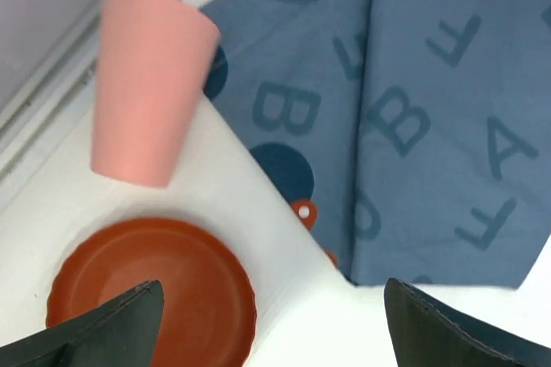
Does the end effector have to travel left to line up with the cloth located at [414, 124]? no
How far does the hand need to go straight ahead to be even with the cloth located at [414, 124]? Still 0.226 metres.
